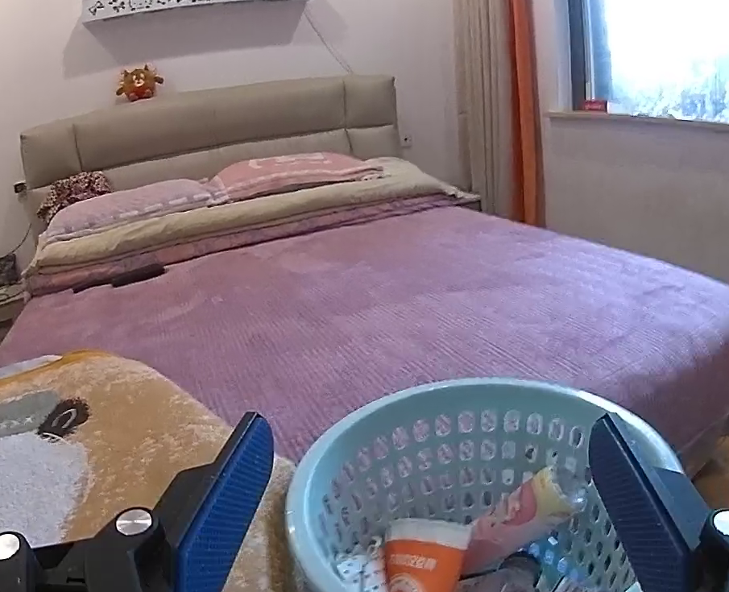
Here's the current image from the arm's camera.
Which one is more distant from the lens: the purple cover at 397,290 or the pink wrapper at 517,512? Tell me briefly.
It's the purple cover.
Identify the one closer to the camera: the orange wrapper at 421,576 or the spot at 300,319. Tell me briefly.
Looks like the orange wrapper at 421,576.
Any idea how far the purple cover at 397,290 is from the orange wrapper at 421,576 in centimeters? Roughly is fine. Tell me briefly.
Estimated: 85 cm.
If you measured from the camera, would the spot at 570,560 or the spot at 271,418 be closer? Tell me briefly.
The spot at 570,560, by the look of it.
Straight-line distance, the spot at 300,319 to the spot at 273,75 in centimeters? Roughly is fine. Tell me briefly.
Just about 178 cm.
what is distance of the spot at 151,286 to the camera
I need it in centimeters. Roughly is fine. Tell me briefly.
It's roughly 139 cm from the lens.
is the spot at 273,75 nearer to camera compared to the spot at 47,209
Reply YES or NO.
NO
